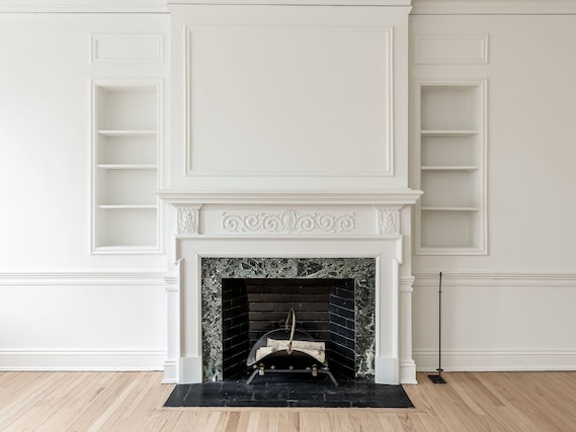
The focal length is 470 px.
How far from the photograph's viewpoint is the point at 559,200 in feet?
11.8

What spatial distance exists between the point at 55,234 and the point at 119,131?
932 millimetres

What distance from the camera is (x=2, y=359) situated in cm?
362

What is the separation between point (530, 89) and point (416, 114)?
892mm

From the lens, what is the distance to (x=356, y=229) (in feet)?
11.1

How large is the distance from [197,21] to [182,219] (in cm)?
141

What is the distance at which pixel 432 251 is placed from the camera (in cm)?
362

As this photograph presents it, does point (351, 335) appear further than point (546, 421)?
Yes

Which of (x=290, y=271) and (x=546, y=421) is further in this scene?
(x=290, y=271)

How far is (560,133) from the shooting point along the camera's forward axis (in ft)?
11.8

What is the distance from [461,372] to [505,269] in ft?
2.82

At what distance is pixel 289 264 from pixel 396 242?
30.9 inches

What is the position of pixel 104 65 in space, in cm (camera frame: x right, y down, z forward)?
(-139, -114, 360)

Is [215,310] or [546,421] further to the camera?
[215,310]

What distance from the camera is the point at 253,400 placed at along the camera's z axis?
305 centimetres

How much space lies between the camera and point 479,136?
364 centimetres

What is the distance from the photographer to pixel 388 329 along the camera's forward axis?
11.1ft

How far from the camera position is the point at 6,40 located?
3588 millimetres

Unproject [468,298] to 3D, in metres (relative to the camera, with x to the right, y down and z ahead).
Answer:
(1.39, 0.64, 3.63)

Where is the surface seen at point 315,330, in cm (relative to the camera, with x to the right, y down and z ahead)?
(21, 89, 367)

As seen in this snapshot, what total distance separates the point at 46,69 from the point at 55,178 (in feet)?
2.72
